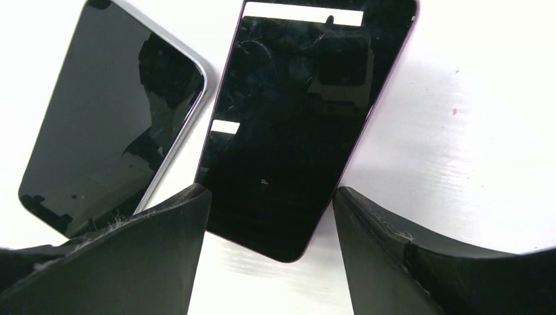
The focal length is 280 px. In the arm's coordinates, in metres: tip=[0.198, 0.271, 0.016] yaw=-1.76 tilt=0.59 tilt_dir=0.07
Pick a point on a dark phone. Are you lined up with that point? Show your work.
Dark phone: pixel (307, 69)
Where the gripper would land: (271, 191)
Offset right in the picture ~ 0.017 m
Offset up in the picture ~ 0.061 m
Picture right, in the arm's axes = (cos(yaw), sin(yaw)) = (cos(-1.76), sin(-1.76)) = (-0.188, -0.982)
Picture up, in the arm's axes = (-sin(yaw), cos(yaw)) = (0.982, -0.188)
Move = offset right * picture right + offset up * picture up = 0.017 * (-0.188, -0.982) + 0.061 * (0.982, -0.188) = (0.057, -0.028) m
New position = tip + move = (0.198, 0.271) + (0.057, -0.028) = (0.255, 0.243) m
Distance to move = sqrt(0.057**2 + (-0.028)**2) = 0.064 m
Lined up (within 0.02 m)? 0.064 >= 0.02, so no
